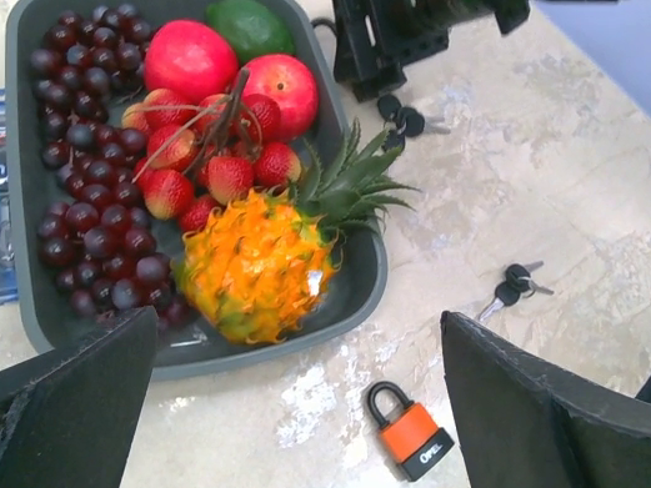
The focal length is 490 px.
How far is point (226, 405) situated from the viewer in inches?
14.47

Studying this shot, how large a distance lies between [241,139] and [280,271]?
4.90 inches

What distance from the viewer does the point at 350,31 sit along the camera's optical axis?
1.395ft

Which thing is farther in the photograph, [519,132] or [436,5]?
[519,132]

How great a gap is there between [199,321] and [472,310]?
24.4 cm

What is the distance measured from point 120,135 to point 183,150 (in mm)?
65

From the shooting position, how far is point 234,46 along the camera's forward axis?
0.43m

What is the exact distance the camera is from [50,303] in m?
0.33

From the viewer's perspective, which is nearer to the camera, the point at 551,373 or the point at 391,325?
the point at 551,373

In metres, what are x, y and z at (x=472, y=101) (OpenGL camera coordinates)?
(0.167, 0.162, -0.551)

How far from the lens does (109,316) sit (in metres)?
0.35

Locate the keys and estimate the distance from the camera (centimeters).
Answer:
(511,292), 45.8 centimeters

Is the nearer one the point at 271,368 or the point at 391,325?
the point at 271,368

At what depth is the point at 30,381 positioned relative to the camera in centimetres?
8.8

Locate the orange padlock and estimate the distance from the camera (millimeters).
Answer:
(415,433), 370 millimeters

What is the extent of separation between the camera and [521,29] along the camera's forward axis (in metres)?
0.62

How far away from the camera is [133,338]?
0.422ft

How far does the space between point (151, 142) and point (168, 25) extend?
110mm

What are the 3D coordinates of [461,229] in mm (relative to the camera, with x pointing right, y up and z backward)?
(134, 15, -479)
